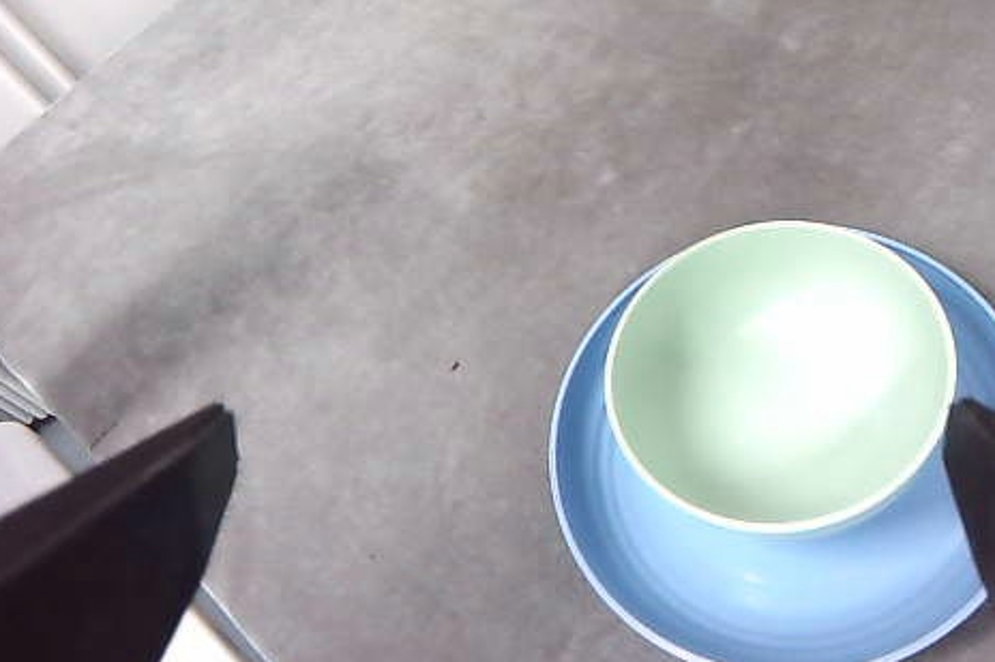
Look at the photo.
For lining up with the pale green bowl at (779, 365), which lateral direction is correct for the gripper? right
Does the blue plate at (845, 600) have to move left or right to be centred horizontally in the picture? left
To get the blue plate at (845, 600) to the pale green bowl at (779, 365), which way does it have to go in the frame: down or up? up
